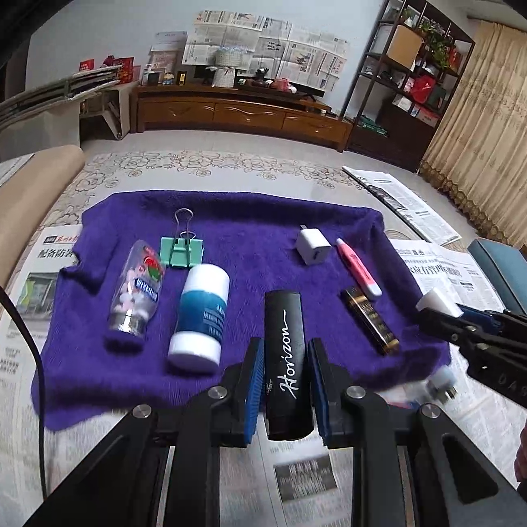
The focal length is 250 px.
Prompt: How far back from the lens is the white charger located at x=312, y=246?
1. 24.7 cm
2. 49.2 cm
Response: 1

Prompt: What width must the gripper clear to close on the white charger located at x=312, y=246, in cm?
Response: 3.2 cm

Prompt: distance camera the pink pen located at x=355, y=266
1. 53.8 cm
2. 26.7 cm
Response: 2

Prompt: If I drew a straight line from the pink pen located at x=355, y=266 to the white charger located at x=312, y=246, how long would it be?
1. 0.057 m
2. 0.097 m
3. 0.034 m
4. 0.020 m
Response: 1

